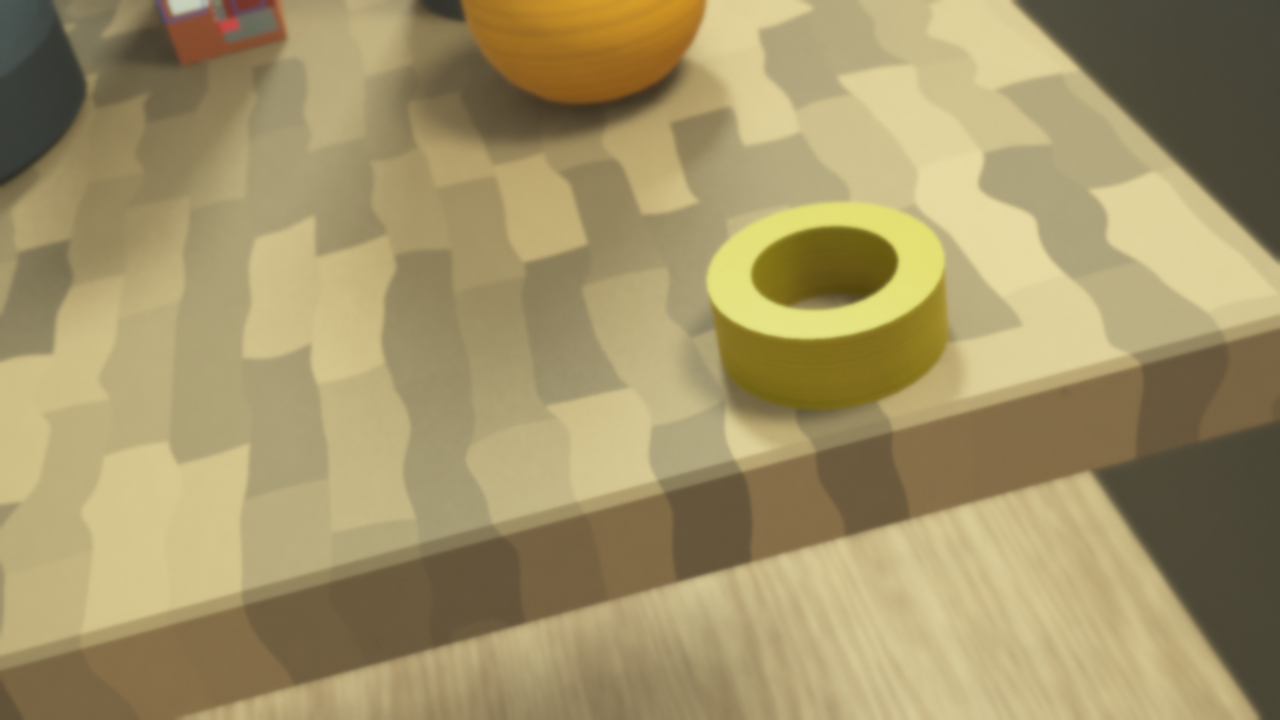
From the look of it, the spot at pixel 1226,704 is 114.0 cm from the camera.
The spot at pixel 761,300 has a depth from the camera of 32.9 cm.
The estimated distance from the spot at pixel 654,22 to the spot at pixel 1162,253 is 14.9 cm.
